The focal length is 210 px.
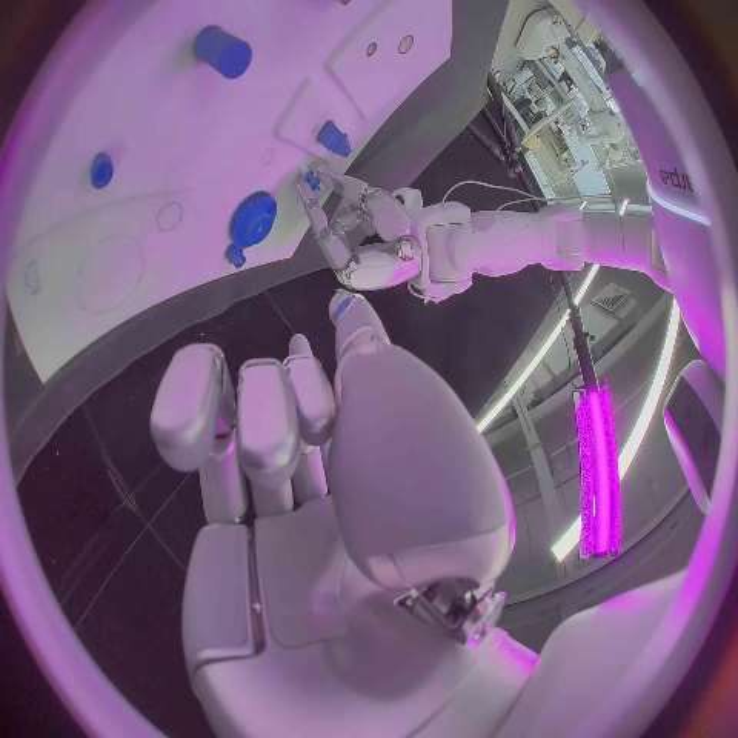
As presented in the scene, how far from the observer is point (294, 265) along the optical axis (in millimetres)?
421

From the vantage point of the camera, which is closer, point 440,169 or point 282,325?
point 440,169

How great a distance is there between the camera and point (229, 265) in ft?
0.759

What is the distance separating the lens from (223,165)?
0.118 meters

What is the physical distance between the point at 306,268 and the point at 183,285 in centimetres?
34.9

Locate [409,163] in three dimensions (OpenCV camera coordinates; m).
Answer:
(0.127, -0.432, 0.436)

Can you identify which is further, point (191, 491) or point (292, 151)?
point (191, 491)

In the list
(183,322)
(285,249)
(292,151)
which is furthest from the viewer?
(285,249)

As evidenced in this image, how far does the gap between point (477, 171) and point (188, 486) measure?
4.130ft

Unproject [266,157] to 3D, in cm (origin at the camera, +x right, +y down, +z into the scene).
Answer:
(-9.2, -16.4, 14.9)

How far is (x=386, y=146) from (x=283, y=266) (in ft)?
0.897

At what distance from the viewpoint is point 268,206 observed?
0.193 m

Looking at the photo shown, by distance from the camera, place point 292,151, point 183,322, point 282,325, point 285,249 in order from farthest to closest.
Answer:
point 282,325 > point 285,249 > point 183,322 > point 292,151

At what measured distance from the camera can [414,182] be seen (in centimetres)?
58.5

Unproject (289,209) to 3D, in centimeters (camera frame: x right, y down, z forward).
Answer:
(-10.2, -18.0, 25.2)

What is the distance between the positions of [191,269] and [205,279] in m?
0.033

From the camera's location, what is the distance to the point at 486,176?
50.6cm

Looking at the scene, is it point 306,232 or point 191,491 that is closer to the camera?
point 306,232

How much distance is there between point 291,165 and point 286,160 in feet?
0.041

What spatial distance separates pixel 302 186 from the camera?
216mm

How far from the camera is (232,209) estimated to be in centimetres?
16.7

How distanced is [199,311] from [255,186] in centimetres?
16.5

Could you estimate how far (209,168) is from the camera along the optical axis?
109mm
